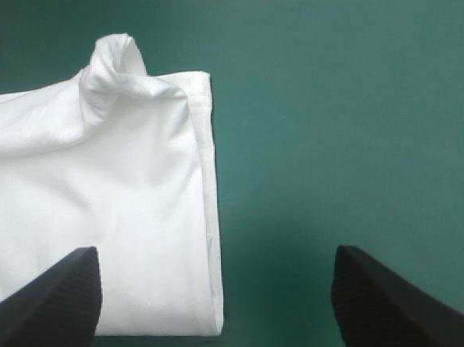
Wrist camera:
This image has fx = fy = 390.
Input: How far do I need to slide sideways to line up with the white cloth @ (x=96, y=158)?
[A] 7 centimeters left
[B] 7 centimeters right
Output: [A] 7 centimeters left
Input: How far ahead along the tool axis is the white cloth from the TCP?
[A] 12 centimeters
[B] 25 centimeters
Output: [A] 12 centimeters
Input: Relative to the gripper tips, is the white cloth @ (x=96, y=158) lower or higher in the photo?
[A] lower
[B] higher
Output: [B] higher
